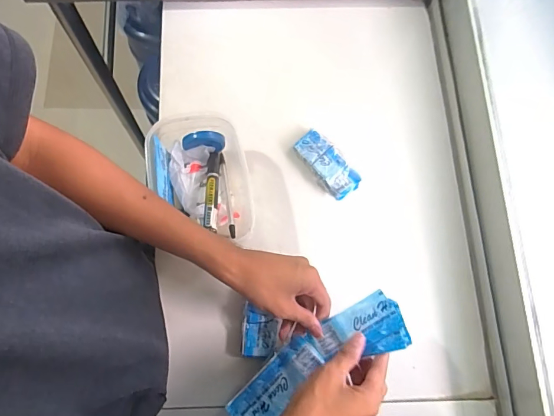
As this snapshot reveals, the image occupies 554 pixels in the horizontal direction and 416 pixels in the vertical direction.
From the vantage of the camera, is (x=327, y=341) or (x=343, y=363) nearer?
(x=343, y=363)

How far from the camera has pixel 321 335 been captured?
0.45 meters

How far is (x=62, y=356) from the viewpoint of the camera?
0.836 feet

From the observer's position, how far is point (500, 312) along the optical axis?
0.53 meters

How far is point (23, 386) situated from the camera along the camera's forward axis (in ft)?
0.80

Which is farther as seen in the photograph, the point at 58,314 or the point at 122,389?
the point at 122,389

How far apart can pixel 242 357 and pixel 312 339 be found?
0.312 feet

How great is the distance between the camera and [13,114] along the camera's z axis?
0.31 m

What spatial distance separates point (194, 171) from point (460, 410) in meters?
0.44

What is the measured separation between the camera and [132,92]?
1.28 metres

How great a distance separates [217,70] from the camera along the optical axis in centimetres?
58.7

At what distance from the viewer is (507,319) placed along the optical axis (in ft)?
1.71

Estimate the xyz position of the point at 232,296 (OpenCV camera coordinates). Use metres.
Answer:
(-0.057, 0.112, 0.506)

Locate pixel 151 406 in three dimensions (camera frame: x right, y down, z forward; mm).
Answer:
(-126, 199, 392)

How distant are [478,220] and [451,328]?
0.471 feet

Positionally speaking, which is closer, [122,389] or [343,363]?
[122,389]

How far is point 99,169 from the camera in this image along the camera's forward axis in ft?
1.22

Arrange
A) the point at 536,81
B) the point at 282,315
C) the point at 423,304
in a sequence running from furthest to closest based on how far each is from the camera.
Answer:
the point at 423,304 → the point at 536,81 → the point at 282,315

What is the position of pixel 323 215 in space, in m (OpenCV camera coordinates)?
(0.061, 0.010, 0.550)

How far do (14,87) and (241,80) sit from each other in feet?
1.10

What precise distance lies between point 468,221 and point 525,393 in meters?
0.22

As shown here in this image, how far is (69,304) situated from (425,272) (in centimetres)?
43.5

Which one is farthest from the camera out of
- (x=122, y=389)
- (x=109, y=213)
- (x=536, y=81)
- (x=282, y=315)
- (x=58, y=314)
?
(x=536, y=81)
